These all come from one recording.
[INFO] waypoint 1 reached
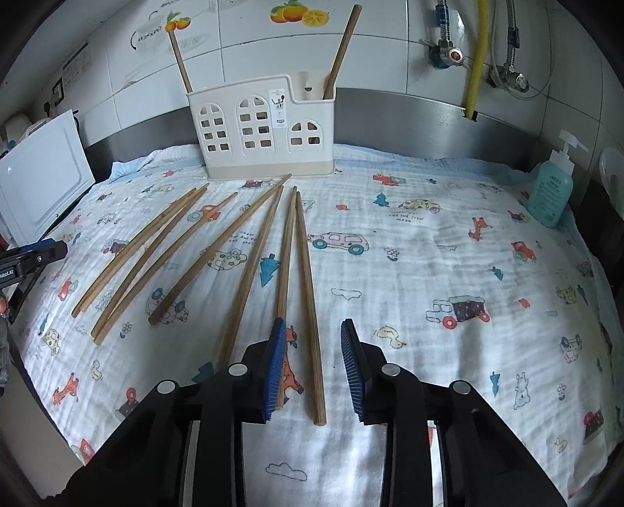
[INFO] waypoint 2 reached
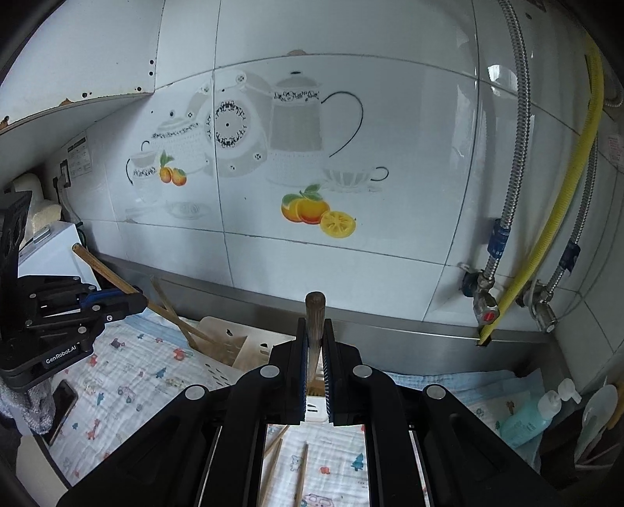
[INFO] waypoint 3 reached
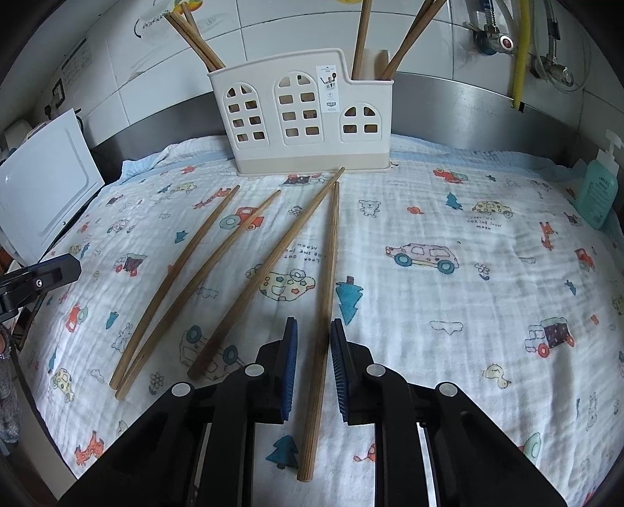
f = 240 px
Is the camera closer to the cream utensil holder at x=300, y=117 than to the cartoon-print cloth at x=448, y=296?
Nope.
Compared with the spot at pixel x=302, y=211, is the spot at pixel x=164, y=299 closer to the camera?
Yep.
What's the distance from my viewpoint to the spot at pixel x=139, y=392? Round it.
About 11 cm from the camera.
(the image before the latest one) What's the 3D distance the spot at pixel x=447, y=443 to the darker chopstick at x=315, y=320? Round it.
7 cm or so.
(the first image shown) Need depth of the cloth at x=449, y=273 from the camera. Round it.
Looks like 18 cm.
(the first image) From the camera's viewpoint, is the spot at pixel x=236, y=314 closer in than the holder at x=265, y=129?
Yep.
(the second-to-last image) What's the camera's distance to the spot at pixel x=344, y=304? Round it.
Somewhere near 37 cm.
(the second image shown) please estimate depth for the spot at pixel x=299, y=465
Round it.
Looks like 25 cm.
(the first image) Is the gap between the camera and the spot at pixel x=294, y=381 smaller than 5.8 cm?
Nope.
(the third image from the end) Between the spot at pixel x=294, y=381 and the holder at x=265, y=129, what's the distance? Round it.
Straight line: 27 cm.
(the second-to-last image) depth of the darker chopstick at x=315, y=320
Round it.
Close to 11 cm.
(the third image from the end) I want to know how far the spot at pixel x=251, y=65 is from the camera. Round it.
Depth: 31 cm.
